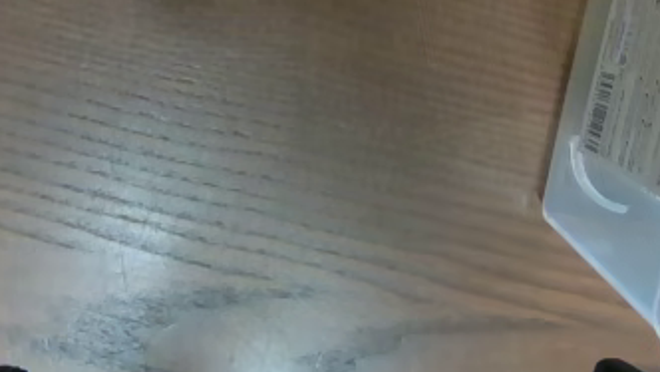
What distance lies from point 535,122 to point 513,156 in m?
0.01

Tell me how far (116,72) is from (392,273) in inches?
5.05

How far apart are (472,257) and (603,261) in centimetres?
6.2

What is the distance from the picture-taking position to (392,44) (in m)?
0.23

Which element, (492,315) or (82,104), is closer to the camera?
(82,104)

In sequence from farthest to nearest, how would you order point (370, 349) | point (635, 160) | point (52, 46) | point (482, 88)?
point (370, 349), point (482, 88), point (52, 46), point (635, 160)

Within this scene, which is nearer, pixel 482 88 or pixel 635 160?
pixel 635 160

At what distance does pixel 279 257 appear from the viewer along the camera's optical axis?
0.25m

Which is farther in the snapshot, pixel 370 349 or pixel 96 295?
pixel 370 349

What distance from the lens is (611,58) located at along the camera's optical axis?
0.697ft

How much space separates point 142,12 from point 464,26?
112 mm

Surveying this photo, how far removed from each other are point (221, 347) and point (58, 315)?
63 mm

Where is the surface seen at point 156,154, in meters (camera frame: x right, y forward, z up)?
(-0.062, 0.228, 0.011)

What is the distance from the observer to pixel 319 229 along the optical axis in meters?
0.25

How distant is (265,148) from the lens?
23.3 centimetres

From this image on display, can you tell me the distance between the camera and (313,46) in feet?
0.74

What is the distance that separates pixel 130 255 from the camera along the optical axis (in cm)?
23.7

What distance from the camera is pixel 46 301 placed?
9.35 inches

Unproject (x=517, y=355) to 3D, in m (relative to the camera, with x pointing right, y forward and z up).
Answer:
(0.078, 0.277, -0.071)

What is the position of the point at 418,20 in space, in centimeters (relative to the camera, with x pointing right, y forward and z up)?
(3.1, 22.8, 5.8)

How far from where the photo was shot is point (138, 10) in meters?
0.21

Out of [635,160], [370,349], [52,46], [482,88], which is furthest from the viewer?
[370,349]
